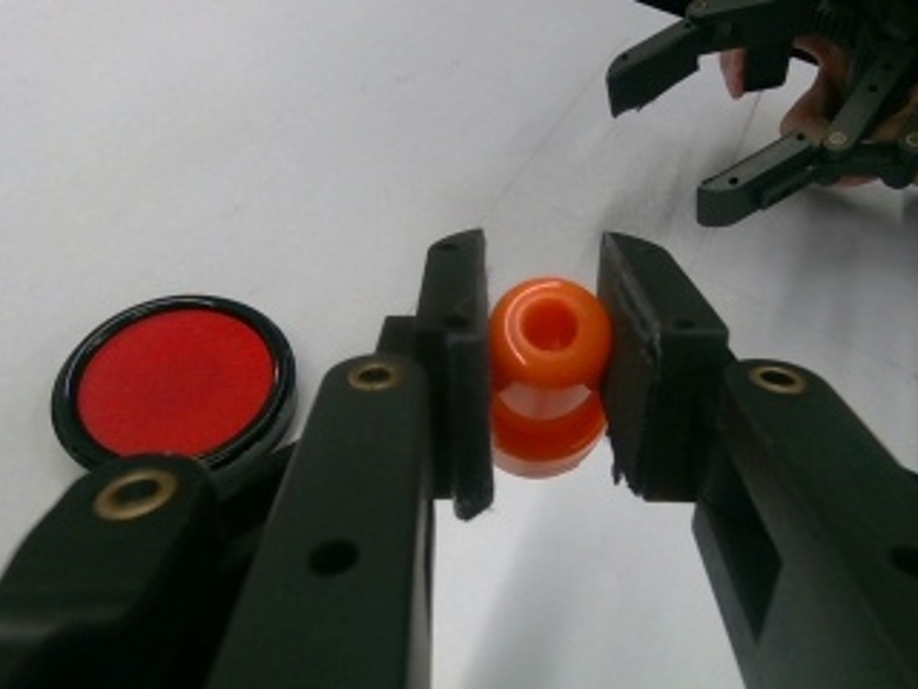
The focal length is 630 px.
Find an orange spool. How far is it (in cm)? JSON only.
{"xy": [552, 337], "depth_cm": 10.5}
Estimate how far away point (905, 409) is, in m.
0.253
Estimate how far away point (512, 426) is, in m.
0.106
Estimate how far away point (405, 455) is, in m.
0.064
